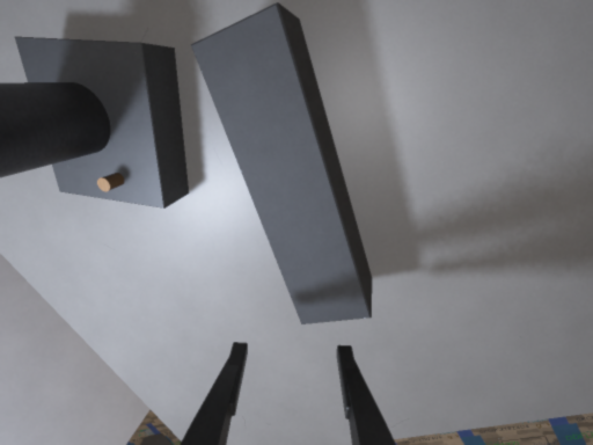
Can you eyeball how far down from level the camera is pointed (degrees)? 62 deg
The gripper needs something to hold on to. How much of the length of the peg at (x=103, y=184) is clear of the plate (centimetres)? 1.1 cm
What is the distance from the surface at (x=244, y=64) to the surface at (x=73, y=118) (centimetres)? 8.7 cm
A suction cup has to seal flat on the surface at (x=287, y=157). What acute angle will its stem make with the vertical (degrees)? 0 deg
